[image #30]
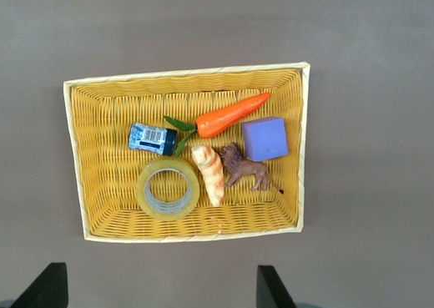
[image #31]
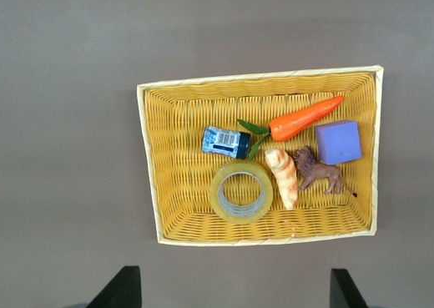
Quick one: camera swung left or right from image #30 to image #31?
Left

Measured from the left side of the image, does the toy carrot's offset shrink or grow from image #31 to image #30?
Shrink

